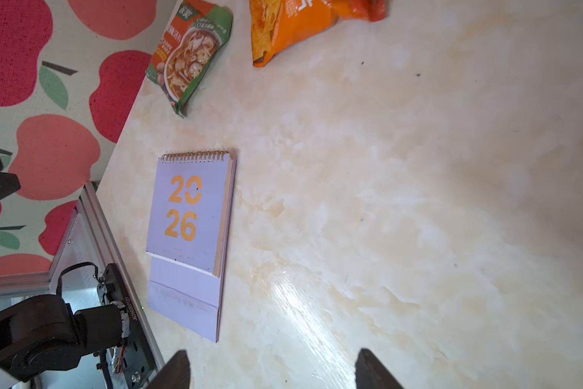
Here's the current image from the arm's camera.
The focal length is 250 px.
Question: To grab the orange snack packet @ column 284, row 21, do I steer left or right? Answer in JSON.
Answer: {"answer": "right"}

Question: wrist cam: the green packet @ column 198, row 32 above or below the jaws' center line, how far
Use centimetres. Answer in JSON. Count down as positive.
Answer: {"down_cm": -14.7}

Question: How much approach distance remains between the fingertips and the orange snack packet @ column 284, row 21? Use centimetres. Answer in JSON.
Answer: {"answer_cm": 23.8}

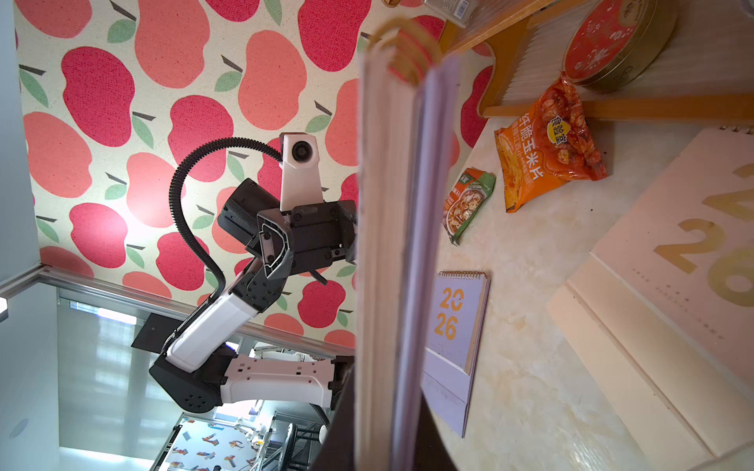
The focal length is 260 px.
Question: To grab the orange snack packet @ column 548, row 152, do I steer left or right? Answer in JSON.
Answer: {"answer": "right"}

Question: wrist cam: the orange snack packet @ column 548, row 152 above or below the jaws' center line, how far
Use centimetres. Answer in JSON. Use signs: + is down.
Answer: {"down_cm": -2.1}

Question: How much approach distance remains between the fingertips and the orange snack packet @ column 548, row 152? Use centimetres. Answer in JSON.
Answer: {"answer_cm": 26.3}

